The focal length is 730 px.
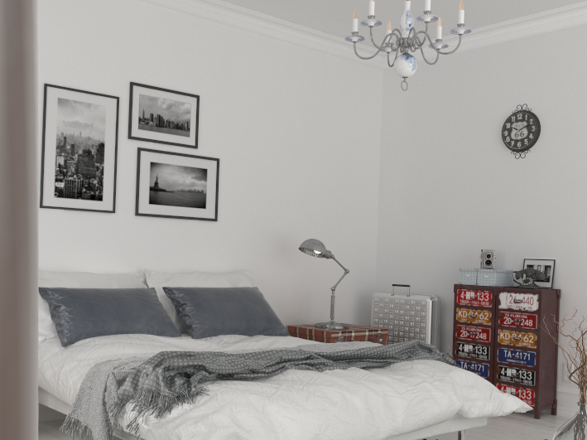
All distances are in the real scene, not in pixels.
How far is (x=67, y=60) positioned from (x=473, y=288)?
3.45 metres

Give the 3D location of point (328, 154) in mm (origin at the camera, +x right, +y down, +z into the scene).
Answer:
(302, -572, 6511)

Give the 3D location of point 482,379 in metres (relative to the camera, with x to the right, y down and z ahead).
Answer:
(1.04, 0.88, 4.06)

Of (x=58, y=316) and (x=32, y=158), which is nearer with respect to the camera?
(x=32, y=158)

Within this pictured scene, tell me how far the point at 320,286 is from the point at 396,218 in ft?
3.22

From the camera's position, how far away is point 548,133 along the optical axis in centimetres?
574

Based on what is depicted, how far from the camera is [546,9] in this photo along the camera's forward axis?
224 inches

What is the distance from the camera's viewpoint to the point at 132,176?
5183 mm

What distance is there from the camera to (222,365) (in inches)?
131

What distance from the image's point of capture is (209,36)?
5.66 metres

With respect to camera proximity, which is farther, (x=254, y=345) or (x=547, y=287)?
(x=547, y=287)

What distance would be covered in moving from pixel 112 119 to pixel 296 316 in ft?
7.54

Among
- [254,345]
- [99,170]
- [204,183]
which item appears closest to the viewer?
[254,345]

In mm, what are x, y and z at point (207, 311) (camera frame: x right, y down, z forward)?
(-570, 608, 4815)

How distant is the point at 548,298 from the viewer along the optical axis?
544cm

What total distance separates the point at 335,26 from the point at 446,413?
362 centimetres

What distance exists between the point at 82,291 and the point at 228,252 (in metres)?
1.56

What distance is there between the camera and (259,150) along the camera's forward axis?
5979mm

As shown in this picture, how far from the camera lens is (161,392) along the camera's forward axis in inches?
121

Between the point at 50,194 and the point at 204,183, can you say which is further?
the point at 204,183

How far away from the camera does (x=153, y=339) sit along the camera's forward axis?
14.3 feet

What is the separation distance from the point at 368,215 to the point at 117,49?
284cm

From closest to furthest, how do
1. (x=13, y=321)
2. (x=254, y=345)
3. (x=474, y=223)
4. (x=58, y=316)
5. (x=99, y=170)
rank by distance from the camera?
(x=13, y=321), (x=58, y=316), (x=254, y=345), (x=99, y=170), (x=474, y=223)
